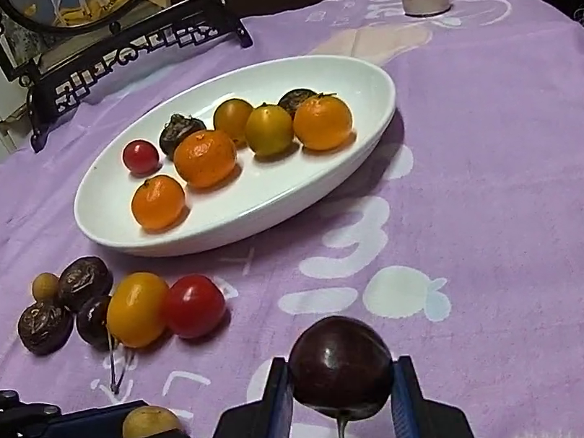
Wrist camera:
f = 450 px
1. An arrow drawn on the photo from the red cherry tomato at x=196, y=304 to the dark cherry at x=341, y=362 points which way horizontally, right or left?
Right.
2. Which vertical edge of the frame is not the closest one to the red cherry tomato at x=196, y=304, left or right?
Right.
